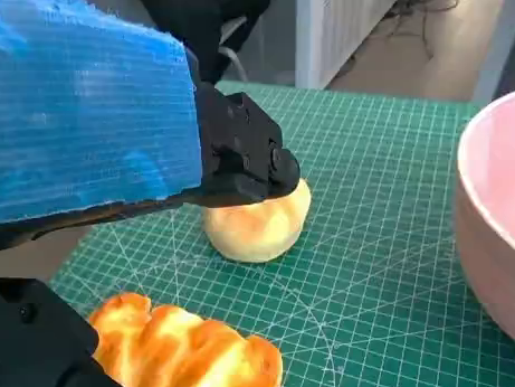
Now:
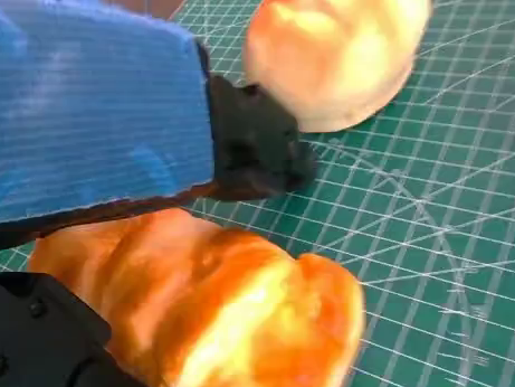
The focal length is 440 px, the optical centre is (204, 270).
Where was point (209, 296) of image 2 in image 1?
[204, 356]
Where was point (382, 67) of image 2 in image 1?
[287, 231]
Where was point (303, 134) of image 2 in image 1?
[241, 262]
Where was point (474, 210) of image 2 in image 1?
[337, 314]
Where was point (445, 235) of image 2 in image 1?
[322, 327]
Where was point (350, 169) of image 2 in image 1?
[269, 286]
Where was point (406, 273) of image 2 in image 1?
[302, 348]
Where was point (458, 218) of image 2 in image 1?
[329, 318]
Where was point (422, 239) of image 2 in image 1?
[311, 329]
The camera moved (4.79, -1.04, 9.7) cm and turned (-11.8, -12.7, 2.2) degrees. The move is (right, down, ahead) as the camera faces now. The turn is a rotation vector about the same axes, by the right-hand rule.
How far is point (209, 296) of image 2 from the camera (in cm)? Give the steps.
In image 1: (204, 356)
Lens distortion: small
Without the rotation = (204, 356) rotated by (11.8, 12.7, -2.2) degrees = (304, 263)
Shift in x = 304 − 209 = 95 px
Pixels from centre = 304 − 204 = 100 px
Depth = (focal length × move right − pixels from centre × move ahead) ÷ shift = (440 × 4.79 − 100 × 9.7) ÷ 95 = (2107.6 − 970) ÷ 95 = 1137.6 ÷ 95 = 12.0 cm
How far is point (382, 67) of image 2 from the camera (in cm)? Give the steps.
In image 1: (287, 231)
Lens distortion: small
Without the rotation = (287, 231) rotated by (11.8, 12.7, -2.2) degrees = (397, 124)
Shift in y = 124 − 67 = 57 px
Pixels from centre = 124 − 270 = -146 px
Depth = (focal length × move down − pixels from centre × move ahead) ÷ shift = (440 × (-1.04) − (-146) × 9.7) ÷ 57 = (-457.6 − (-1416.2)) ÷ 57 = 958.6 ÷ 57 = 16.8 cm
